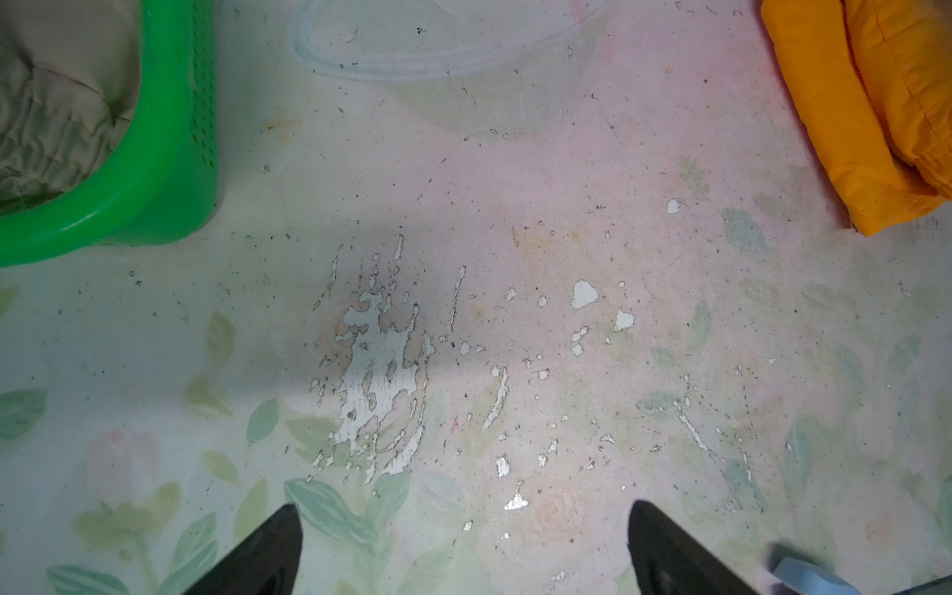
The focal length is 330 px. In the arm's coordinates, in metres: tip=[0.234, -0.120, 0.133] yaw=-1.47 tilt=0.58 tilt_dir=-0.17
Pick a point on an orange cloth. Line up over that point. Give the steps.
Orange cloth: pixel (864, 54)
Going straight down, the gripper lands at: (427, 425)
Gap right in the picture: about 0.336 m
Gap up in the picture: about 0.260 m
Picture right, in the arm's axes = (cos(yaw), sin(yaw)) = (cos(-1.47), sin(-1.47)) = (0.101, -0.995)
Picture up, in the arm's axes = (-sin(yaw), cos(yaw)) = (0.995, 0.101)
Move = gap right * picture right + gap up * picture up = 0.336 * (0.101, -0.995) + 0.260 * (0.995, 0.101) = (0.293, -0.308) m
New position = tip + move = (0.234, -0.120) + (0.293, -0.308) = (0.527, -0.428) m
Distance to move = sqrt(0.293^2 + (-0.308)^2) = 0.425 m
Already lined up (within 0.02 m)? 0.425 >= 0.02, so no
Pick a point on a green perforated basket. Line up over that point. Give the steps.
Green perforated basket: pixel (144, 201)
Going straight down, the gripper lands at: (427, 425)
Gap right in the picture: about -0.109 m
Gap up in the picture: about 0.095 m
Picture right, in the arm's axes = (cos(yaw), sin(yaw)) = (cos(-1.47), sin(-1.47)) = (0.101, -0.995)
Picture up, in the arm's axes = (-sin(yaw), cos(yaw)) = (0.995, 0.101)
Move = gap right * picture right + gap up * picture up = -0.109 * (0.101, -0.995) + 0.095 * (0.995, 0.101) = (0.084, 0.118) m
New position = tip + move = (0.234, -0.120) + (0.084, 0.118) = (0.318, -0.002) m
Distance to move = sqrt(0.084^2 + 0.118^2) = 0.145 m
Already lined up (within 0.02 m)? 0.145 >= 0.02, so no
